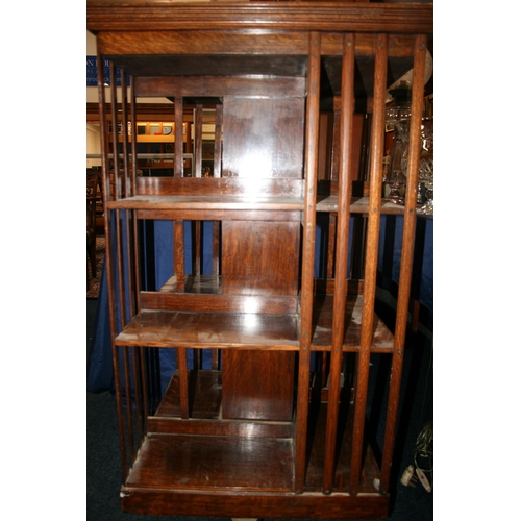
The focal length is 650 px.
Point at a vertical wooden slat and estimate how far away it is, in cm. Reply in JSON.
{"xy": [307, 261], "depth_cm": 130.4}
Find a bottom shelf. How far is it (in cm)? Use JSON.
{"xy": [242, 467], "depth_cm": 149.3}
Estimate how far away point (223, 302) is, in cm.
154.0
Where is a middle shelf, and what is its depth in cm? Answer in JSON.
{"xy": [243, 323], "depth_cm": 146.8}
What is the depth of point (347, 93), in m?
1.255
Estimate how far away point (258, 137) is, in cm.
152.5
